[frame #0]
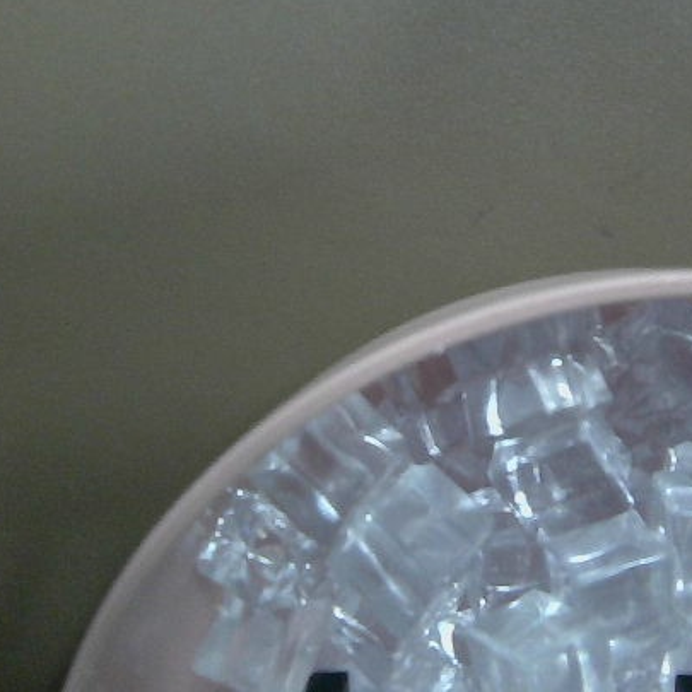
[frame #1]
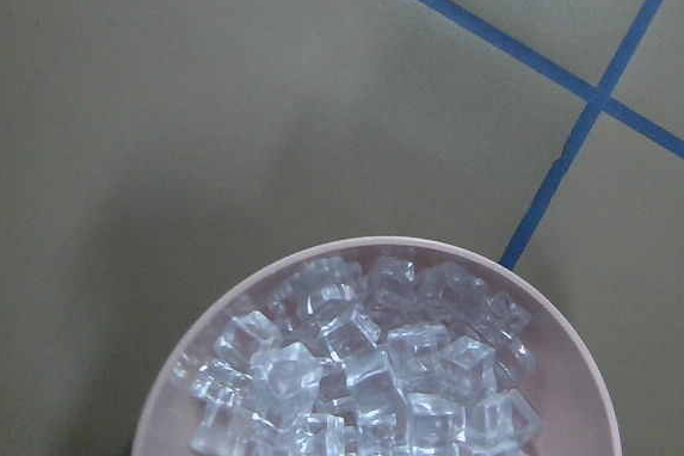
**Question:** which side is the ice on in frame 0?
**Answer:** Right.

